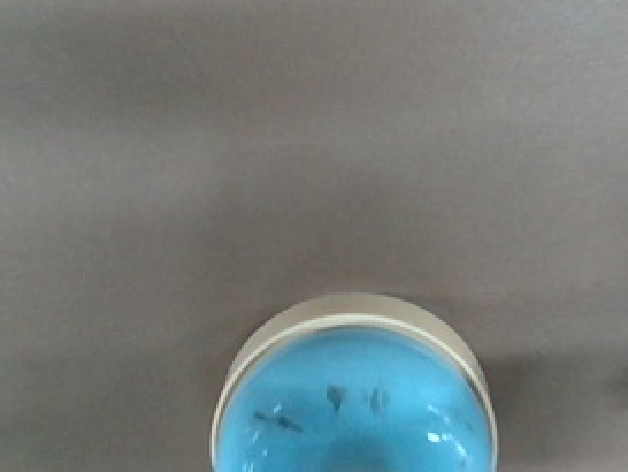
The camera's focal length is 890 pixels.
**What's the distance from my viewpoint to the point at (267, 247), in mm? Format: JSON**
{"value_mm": 201}

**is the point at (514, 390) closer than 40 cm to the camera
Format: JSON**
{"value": true}

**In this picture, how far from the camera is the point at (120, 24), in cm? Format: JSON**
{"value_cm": 19}

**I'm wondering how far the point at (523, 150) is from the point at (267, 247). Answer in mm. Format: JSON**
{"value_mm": 60}

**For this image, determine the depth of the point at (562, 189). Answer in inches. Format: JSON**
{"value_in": 8}

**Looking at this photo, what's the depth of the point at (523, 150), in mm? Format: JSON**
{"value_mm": 191}

